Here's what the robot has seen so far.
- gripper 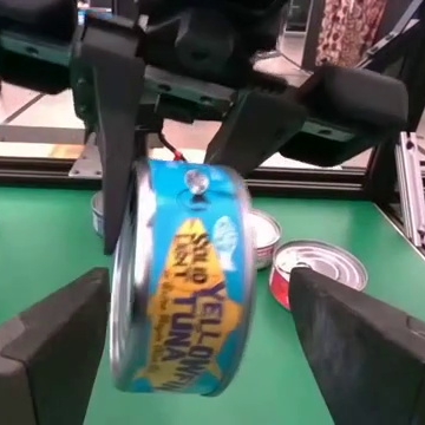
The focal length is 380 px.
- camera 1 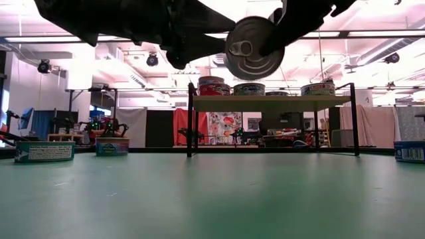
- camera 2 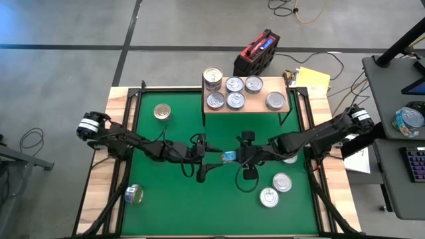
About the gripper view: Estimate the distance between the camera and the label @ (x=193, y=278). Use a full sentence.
The picture puts the label @ (x=193, y=278) at a depth of 10.4 cm.

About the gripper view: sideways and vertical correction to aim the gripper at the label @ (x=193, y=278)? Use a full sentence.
To face the label @ (x=193, y=278) head-on, the hand should translate 0.3 cm to the left and 0.4 cm up.

